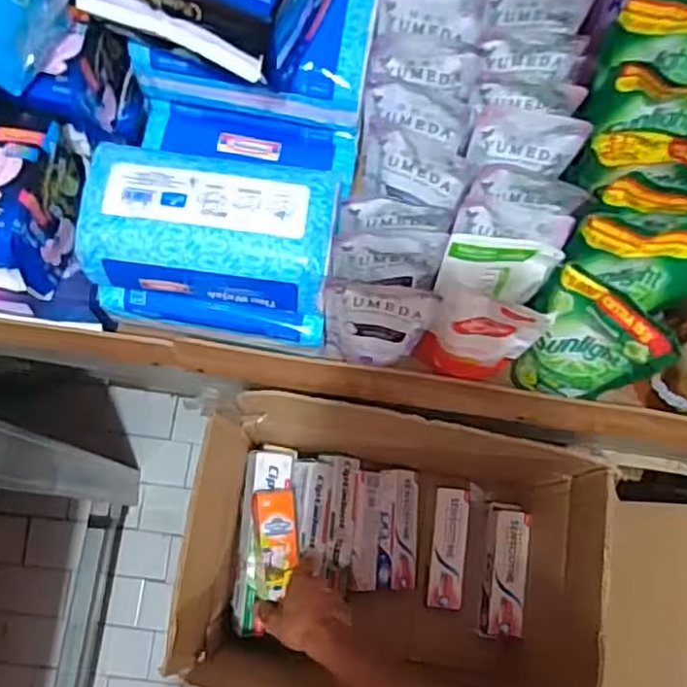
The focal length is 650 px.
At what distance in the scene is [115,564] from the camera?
1254 mm

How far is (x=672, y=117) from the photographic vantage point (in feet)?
1.870

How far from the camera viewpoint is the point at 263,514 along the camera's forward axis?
29.11 inches

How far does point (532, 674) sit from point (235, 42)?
702mm

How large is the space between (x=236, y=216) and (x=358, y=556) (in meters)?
0.509

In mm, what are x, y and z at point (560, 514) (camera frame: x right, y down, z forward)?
(251, 203, 740)

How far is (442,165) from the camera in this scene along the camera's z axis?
54.1cm

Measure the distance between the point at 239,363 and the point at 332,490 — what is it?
0.294m

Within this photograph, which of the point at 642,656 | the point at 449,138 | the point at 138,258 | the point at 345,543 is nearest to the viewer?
the point at 138,258

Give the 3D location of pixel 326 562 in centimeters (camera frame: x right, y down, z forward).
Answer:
(-2.2, 28.5, 80.9)

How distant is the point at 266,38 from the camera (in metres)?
0.484

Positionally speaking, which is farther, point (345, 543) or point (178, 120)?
point (345, 543)

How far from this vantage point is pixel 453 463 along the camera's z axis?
0.821 meters

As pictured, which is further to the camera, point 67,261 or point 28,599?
point 28,599

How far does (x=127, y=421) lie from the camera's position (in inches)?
52.89

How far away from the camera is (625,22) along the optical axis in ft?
1.828

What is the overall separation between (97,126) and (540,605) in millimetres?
672

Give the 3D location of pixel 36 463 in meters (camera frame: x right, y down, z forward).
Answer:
(-0.397, 0.158, 0.824)

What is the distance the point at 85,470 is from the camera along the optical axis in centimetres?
100.1

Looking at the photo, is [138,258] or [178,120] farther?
[178,120]

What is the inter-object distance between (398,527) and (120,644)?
0.742m

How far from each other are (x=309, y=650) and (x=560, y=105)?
53.0 centimetres

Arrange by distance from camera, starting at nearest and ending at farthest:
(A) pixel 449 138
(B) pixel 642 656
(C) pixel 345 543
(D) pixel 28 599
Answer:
(A) pixel 449 138, (B) pixel 642 656, (C) pixel 345 543, (D) pixel 28 599
